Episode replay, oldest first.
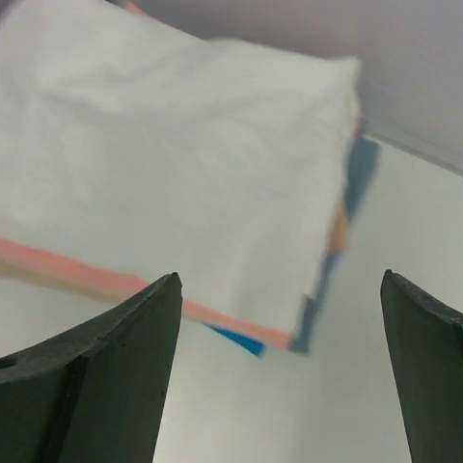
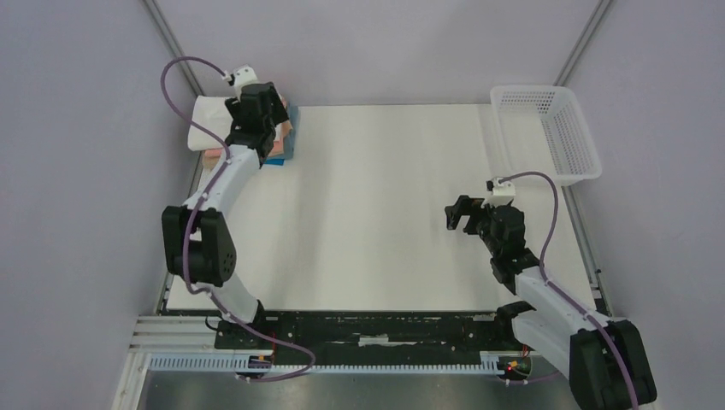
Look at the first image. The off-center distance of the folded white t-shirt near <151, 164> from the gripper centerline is 0.09 m left.
